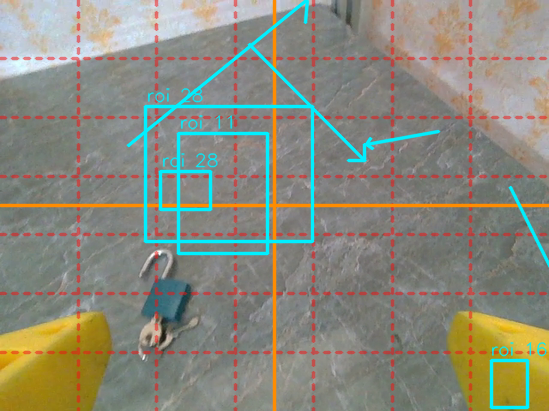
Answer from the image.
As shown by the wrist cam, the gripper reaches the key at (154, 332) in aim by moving down.
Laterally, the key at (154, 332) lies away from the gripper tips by 7.5 cm to the left.
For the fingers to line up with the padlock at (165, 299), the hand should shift 7.1 cm to the left.
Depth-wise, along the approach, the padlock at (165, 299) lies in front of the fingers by 9.4 cm.
